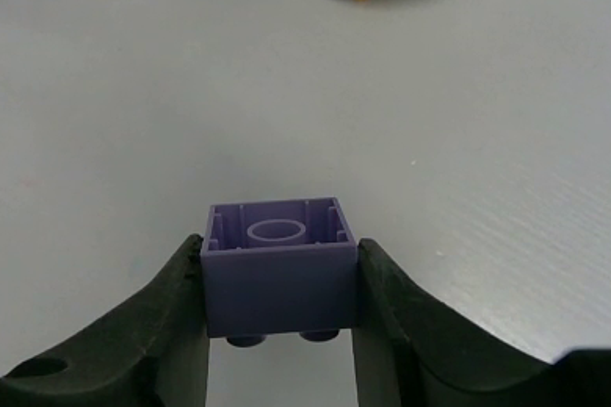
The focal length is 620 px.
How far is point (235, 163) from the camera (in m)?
0.293
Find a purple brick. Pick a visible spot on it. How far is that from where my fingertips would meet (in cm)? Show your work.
Where the fingertips would meet: at (283, 256), depth ≈ 14.9 cm
Purple brick: at (278, 260), depth ≈ 12.4 cm
Forward = object depth - fingertip depth = 12.4 - 14.9 = -2.5 cm
Right of the fingertips ≈ -0.1 cm
Down from the fingertips ≈ -0.3 cm
Straight-line distance = sqrt(forward^2 + right^2 + down^2) = sqrt((-2.5)^2 + (-0.1)^2 + (-0.3)^2) = 2.5 cm
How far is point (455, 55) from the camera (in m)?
0.289
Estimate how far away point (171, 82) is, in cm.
30.8
